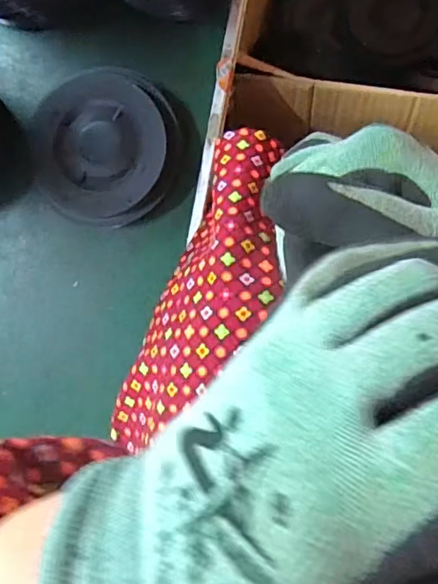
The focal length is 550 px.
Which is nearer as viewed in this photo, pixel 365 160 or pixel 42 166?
pixel 365 160

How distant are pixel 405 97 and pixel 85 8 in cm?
27.2

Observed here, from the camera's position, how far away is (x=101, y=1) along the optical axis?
42.7 centimetres

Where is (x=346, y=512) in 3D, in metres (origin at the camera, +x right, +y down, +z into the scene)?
(0.023, 0.040, 0.103)

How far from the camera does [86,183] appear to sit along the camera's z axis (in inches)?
16.71

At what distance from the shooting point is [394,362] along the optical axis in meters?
0.116

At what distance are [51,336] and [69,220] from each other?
0.097 meters

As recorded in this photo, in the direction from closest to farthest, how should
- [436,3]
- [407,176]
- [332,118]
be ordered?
[407,176] < [332,118] < [436,3]

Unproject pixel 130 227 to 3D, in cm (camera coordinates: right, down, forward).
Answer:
(-7.1, -5.3, 44.3)

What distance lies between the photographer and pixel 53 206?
44.1 centimetres

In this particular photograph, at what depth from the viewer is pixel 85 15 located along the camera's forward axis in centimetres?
43.5

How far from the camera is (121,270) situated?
0.449m

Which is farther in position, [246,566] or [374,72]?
[374,72]

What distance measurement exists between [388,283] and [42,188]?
362mm

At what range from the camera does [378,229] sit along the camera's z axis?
0.191 metres

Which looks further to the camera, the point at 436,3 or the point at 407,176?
the point at 436,3

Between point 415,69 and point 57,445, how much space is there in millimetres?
590

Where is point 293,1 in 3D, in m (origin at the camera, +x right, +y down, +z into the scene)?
(0.092, -0.360, 0.648)

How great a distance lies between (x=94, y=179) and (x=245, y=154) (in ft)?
0.433

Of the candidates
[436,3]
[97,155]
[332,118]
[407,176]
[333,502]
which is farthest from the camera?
[436,3]

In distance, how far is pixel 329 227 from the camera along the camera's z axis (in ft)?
0.635

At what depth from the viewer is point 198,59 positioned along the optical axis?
0.429 metres

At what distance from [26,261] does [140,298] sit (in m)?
0.101
